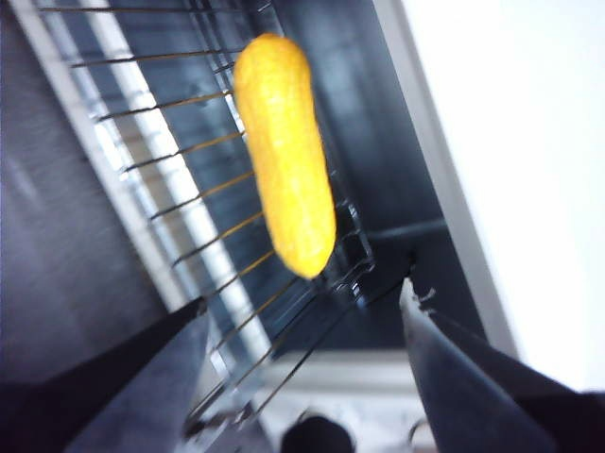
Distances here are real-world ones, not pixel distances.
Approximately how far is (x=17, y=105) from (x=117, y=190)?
0.218 ft

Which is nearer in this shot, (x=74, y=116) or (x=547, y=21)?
(x=547, y=21)

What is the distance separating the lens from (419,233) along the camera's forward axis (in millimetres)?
382

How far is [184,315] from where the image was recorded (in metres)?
0.09

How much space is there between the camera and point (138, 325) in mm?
261

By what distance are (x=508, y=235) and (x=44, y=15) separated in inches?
10.21

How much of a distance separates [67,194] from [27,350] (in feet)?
0.28

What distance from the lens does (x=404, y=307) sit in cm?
10.1

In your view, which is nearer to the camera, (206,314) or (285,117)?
(206,314)

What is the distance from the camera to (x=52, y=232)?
9.12 inches

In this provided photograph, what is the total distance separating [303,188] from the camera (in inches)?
8.89

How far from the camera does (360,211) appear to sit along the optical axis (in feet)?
1.31

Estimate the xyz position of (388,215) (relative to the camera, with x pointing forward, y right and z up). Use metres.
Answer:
(0.389, 0.071, 0.009)

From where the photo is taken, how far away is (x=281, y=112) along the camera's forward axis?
0.723ft

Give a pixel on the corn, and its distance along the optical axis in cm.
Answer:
(283, 151), 22.2 cm

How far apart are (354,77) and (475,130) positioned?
7.96 inches

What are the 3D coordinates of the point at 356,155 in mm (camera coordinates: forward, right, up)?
(379, 42, 62)

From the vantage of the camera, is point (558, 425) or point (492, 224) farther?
point (492, 224)
